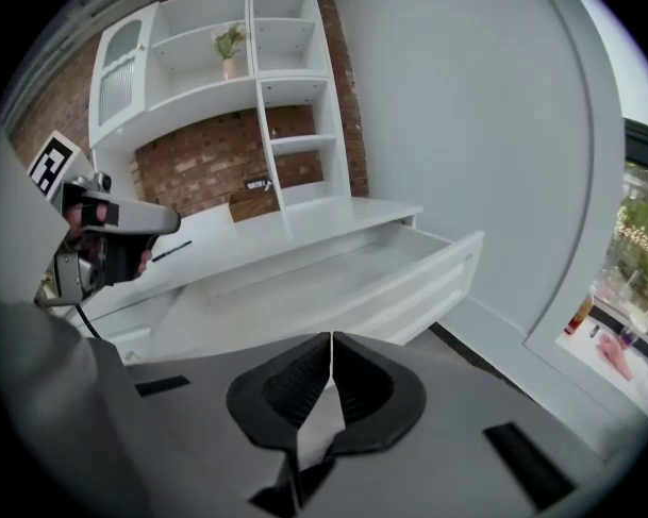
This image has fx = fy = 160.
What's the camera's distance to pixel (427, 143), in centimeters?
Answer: Around 48.9 centimeters.
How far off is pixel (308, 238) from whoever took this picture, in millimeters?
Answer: Around 293 millimeters.
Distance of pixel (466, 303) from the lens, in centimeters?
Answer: Around 55.4 centimeters.
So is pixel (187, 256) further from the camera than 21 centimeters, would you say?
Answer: Yes.
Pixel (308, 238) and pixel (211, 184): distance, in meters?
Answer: Around 0.758 meters.
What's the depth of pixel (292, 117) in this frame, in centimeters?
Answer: Around 66.9 centimeters.
